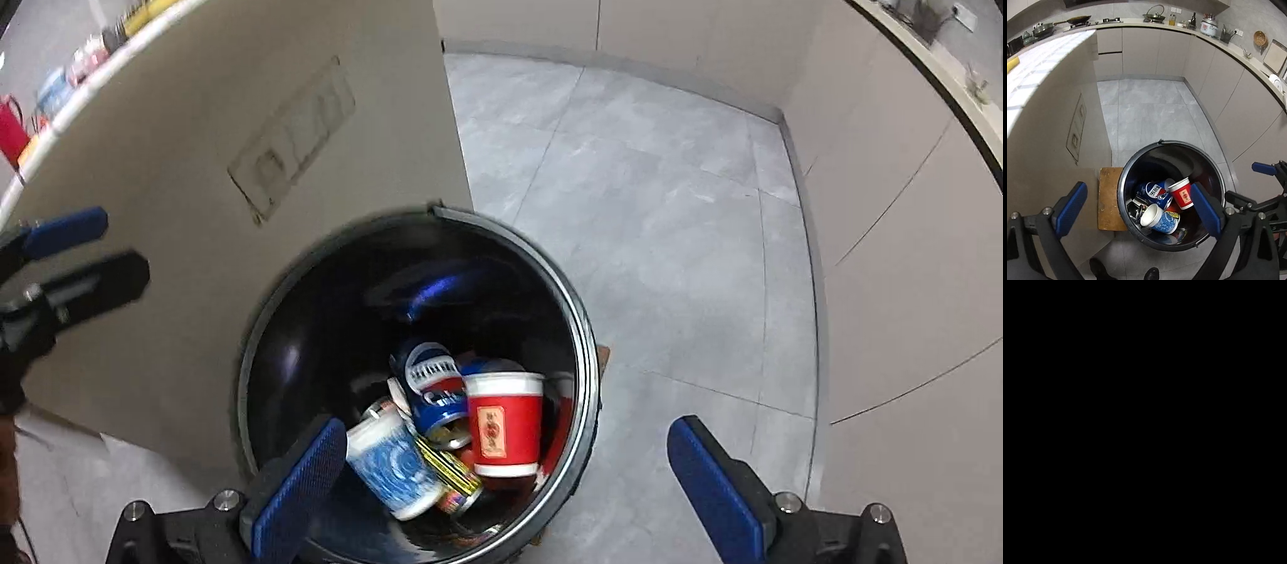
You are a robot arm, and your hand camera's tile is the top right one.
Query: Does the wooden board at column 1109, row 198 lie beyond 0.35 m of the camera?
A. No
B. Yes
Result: B. Yes
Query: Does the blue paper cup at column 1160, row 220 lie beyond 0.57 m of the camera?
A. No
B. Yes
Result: A. No
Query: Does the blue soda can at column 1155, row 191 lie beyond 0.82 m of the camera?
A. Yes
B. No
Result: B. No
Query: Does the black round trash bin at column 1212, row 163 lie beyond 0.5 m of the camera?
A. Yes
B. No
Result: B. No
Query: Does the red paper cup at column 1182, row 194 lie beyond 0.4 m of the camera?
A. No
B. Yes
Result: A. No
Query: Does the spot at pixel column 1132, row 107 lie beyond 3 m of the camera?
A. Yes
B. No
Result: B. No
